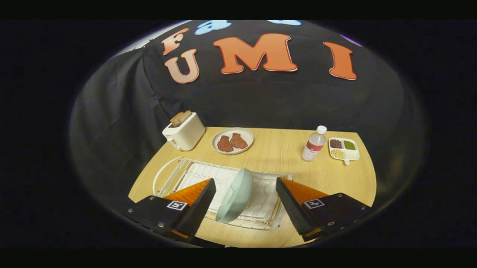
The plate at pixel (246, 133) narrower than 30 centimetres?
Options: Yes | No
Yes

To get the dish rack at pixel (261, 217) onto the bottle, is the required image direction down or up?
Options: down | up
up

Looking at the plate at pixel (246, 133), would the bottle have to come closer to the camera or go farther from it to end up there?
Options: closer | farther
farther

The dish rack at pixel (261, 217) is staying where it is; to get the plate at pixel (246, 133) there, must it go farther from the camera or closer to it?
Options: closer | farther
closer

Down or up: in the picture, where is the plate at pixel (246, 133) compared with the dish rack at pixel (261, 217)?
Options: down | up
up

